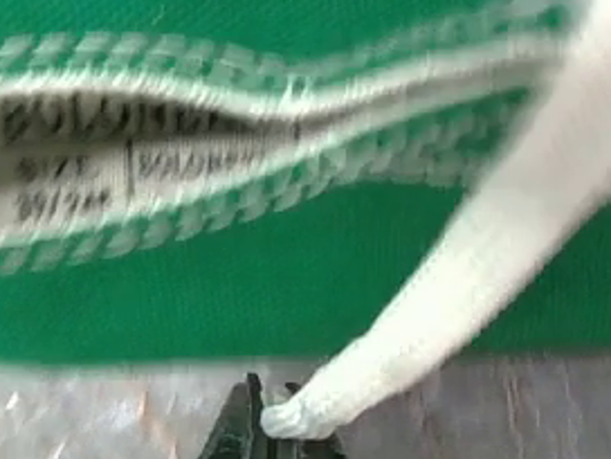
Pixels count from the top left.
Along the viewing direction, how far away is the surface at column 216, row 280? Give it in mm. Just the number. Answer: 113
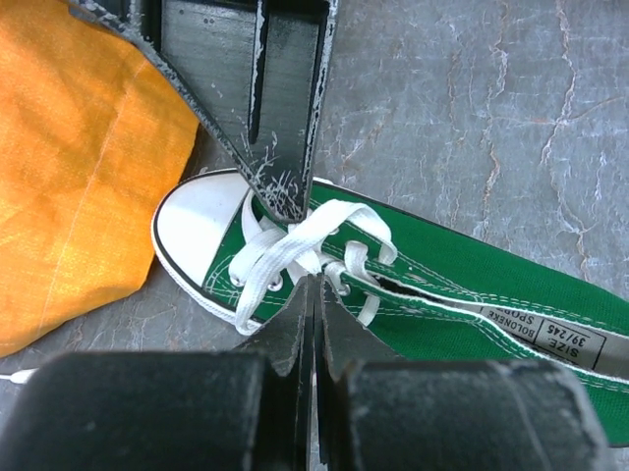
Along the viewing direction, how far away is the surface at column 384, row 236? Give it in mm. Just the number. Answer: 150
